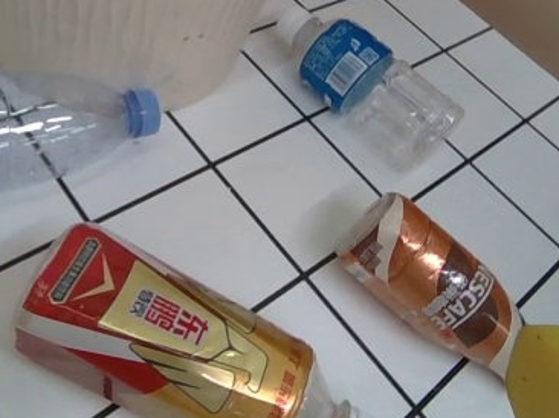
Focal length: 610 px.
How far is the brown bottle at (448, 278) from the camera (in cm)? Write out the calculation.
Actual size ≈ 5.7 cm
Endpoints: (409, 324), (471, 253)
Size in pixels = sqrt((471 - 409)^2 + (324 - 253)^2) = 94 px
Distance from the camera = focal length * actual size / size in pixels = 610 * 5.7 / 94 = 37.0 cm
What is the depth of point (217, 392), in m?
0.271
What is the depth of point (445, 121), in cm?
43.2
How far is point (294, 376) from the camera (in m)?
0.280
